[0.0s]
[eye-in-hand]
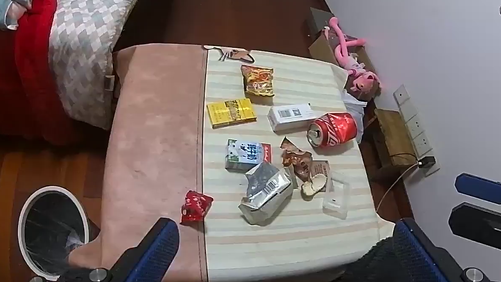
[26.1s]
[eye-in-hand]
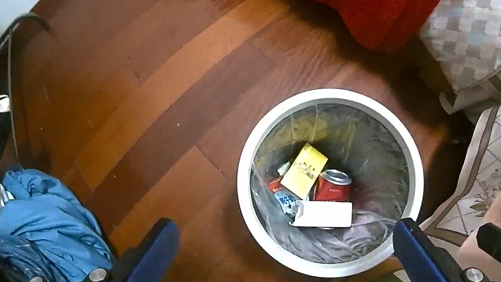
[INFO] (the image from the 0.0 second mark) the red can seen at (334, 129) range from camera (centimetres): 56.0
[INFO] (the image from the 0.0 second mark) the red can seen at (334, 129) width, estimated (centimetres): 7.5
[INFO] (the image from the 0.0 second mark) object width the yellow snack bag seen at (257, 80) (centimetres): 7.0
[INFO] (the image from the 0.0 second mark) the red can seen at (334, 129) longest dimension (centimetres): 11.9
